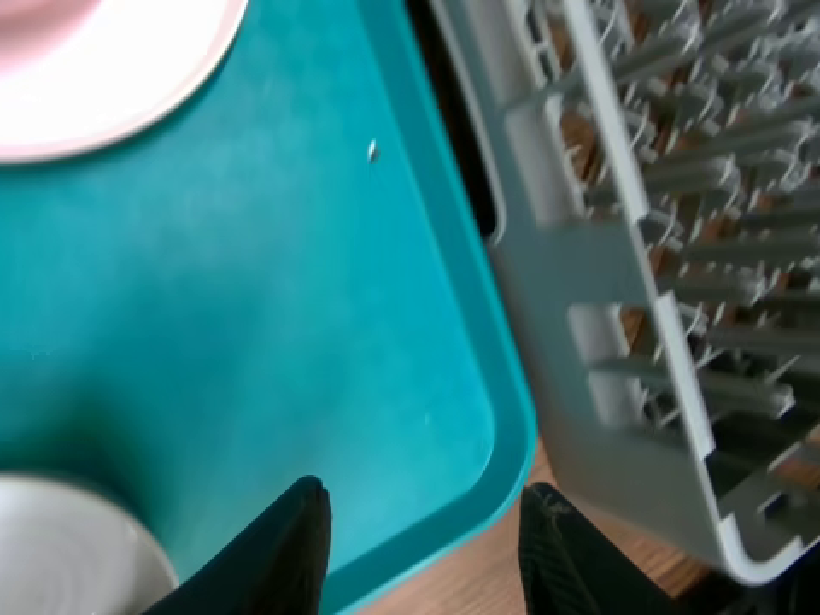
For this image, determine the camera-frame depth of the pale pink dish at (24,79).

Around 19.4 cm.

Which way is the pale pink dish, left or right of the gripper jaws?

Left.

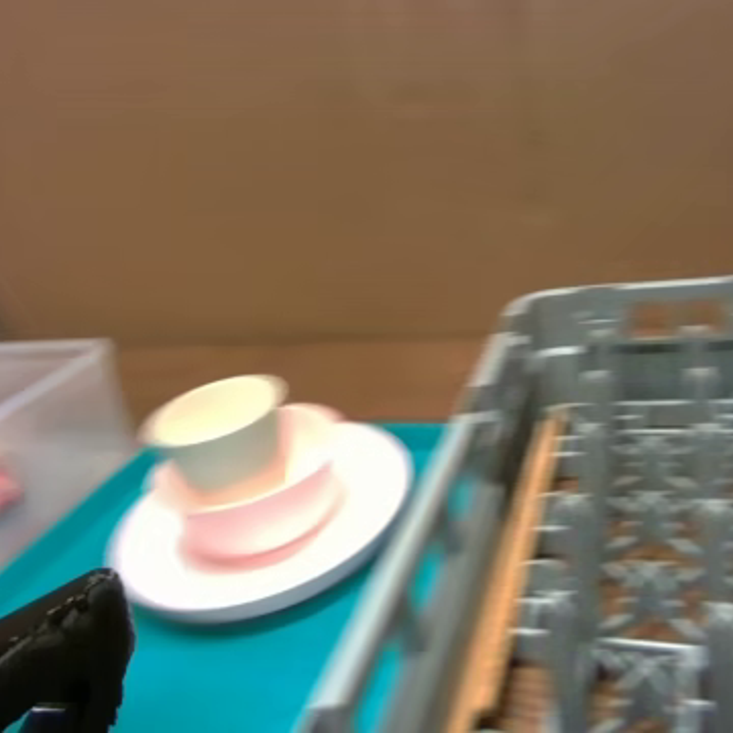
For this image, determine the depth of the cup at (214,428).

Around 37.7 cm.

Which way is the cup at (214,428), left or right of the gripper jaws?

Left.

